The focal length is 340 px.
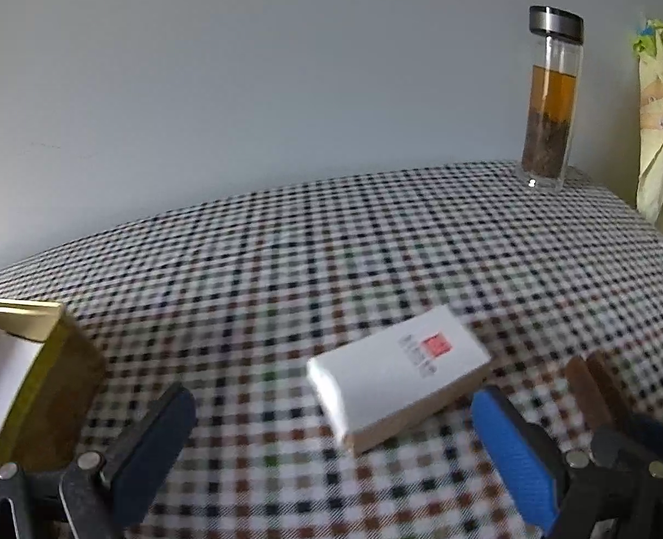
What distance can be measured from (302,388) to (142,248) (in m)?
0.218

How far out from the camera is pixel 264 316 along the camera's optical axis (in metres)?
0.201

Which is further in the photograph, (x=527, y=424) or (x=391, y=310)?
(x=391, y=310)

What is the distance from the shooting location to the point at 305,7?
245 mm

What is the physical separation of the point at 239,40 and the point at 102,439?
0.332 metres

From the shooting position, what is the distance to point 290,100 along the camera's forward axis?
0.989 ft

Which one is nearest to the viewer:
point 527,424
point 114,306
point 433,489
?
point 527,424

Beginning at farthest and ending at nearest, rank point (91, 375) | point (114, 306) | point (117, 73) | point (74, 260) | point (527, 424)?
point (74, 260), point (117, 73), point (114, 306), point (91, 375), point (527, 424)

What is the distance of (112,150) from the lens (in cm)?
29.0

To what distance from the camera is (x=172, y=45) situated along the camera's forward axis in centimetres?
24.2

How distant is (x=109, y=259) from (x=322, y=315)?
0.739ft

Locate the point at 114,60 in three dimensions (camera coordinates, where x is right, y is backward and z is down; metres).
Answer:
(-0.212, -0.233, -0.212)

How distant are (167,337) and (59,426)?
0.301ft

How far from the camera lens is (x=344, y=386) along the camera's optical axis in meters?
0.130

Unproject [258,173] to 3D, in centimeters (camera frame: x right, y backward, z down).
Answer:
(-7.7, -34.4, -10.3)

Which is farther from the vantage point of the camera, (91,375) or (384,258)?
(384,258)

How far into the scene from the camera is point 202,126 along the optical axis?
300 millimetres

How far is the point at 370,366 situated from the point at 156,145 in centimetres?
30.9

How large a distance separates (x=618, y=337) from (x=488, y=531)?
156 mm

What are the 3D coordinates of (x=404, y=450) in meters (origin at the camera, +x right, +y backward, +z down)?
(0.032, -0.129, 0.079)

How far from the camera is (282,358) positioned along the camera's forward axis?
0.574ft

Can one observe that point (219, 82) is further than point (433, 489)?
Yes

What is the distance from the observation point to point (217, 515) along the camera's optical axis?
0.109m
